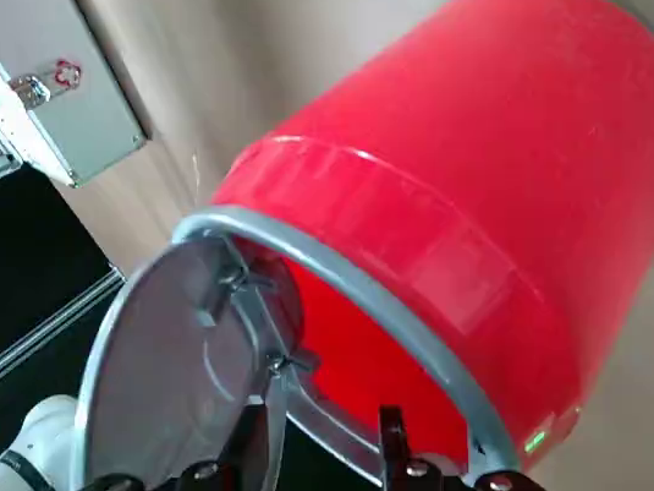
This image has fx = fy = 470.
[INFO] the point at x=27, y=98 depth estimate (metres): 0.539
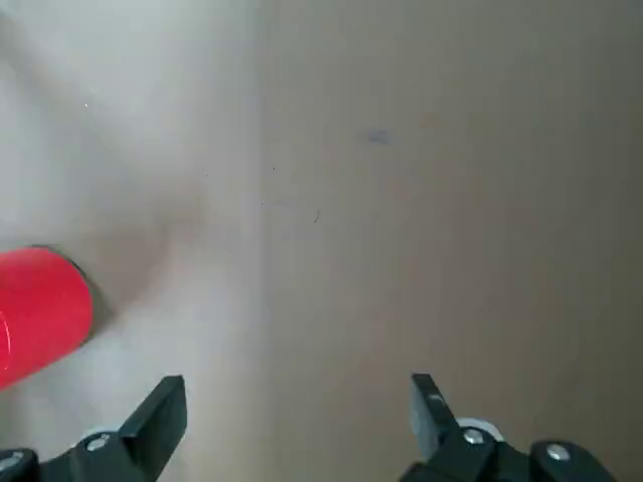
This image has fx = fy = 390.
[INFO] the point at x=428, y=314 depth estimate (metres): 0.609
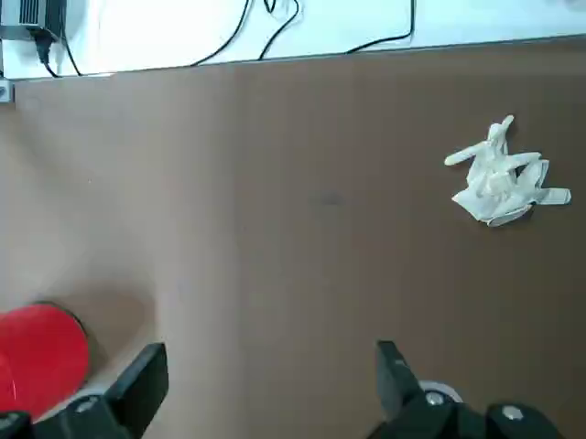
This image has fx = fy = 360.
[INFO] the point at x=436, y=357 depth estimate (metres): 0.617
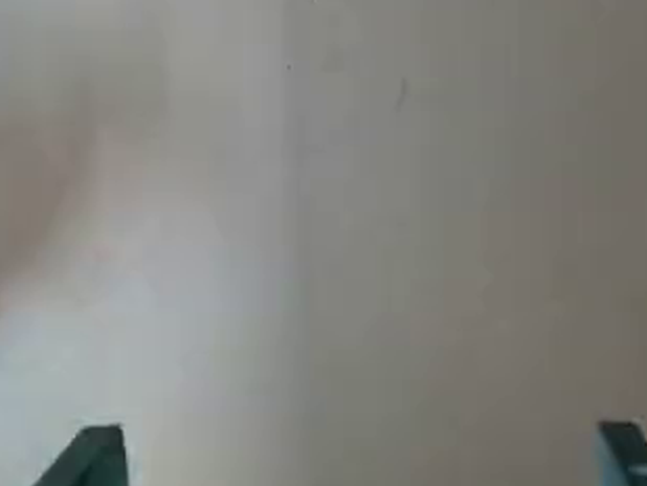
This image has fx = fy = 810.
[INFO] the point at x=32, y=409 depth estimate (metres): 0.674
